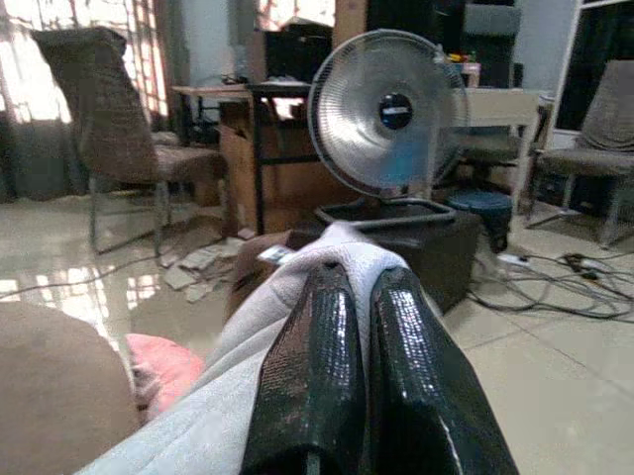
Out of pixel (283, 278) and pixel (403, 169), the one further from the camera is pixel (403, 169).
Out of the grey fabric at (337, 247) and pixel (111, 414), the one further from the camera is pixel (111, 414).
Out of pixel (236, 322) and pixel (351, 147), the one further from the camera is pixel (351, 147).
Out of pixel (60, 338) and pixel (339, 268), the one further from the camera is pixel (60, 338).
Going straight from the grey fabric at (337, 247) to pixel (236, 322) covers 0.048 metres.
The distance from pixel (339, 268) to pixel (60, 338) is 0.579 metres.
